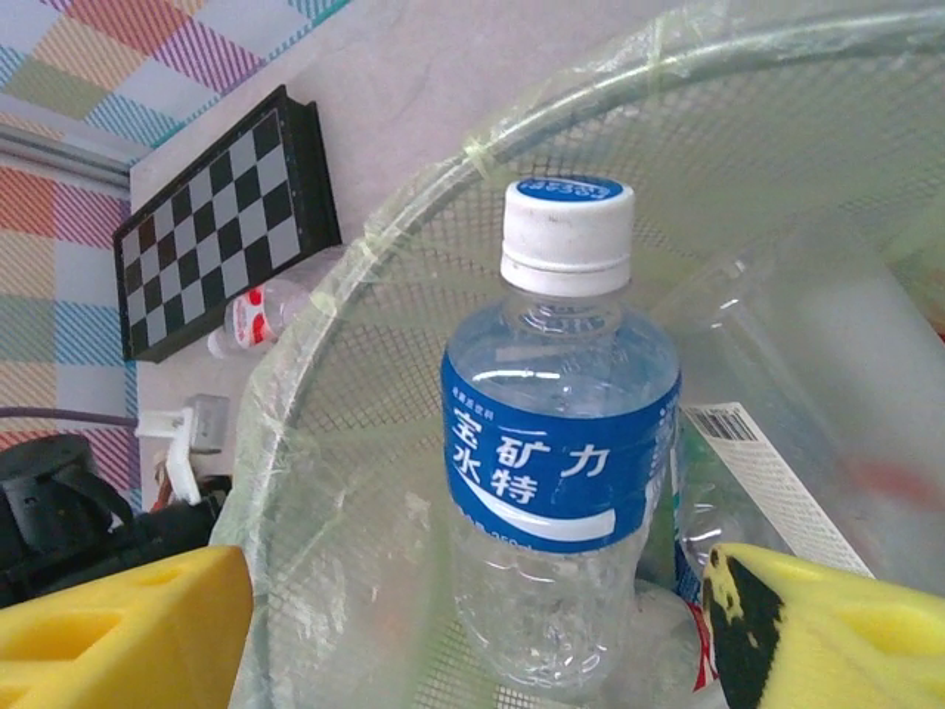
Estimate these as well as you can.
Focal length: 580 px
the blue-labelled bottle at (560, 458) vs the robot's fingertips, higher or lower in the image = higher
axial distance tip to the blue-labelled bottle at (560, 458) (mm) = 45
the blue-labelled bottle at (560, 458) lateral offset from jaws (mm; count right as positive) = +21
